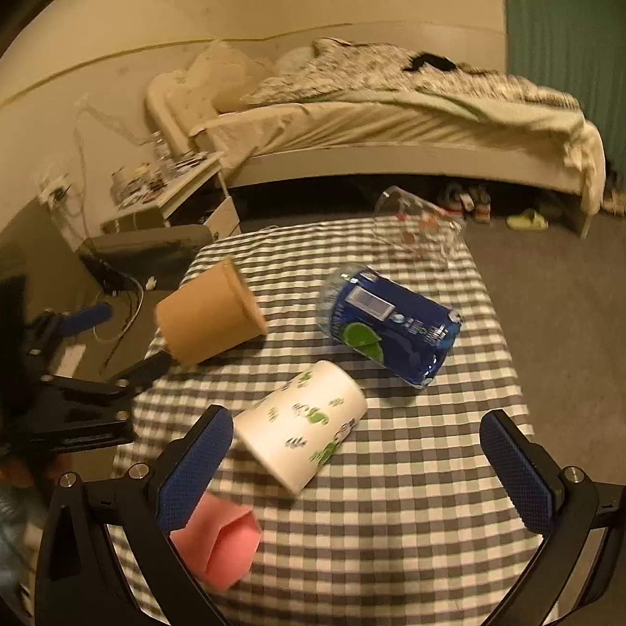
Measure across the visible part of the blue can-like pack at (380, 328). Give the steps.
Physical size: about 5.9 cm
Edge pixels: (367, 356), (402, 286)
Size in pixels = sqrt((402 - 367)^2 + (356 - 286)^2) = 78 px
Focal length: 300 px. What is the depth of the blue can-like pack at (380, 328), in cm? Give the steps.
Depth = focal length * physical size / size in pixels = 300 * 5.9 / 78 = 22.7 cm
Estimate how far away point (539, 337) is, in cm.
85.9
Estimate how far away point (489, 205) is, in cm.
126.3
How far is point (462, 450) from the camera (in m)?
0.201
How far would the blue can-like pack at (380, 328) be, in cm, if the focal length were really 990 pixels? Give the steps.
Depth = focal length * physical size / size in pixels = 990 * 5.9 / 78 = 74.9 cm
